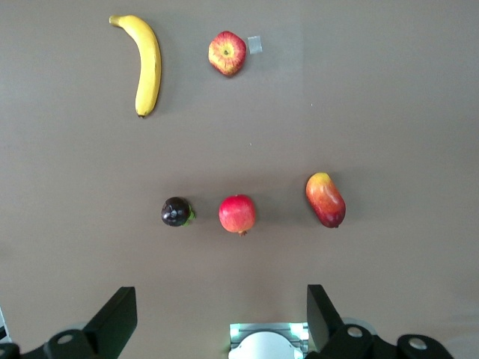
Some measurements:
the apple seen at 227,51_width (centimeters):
6.8
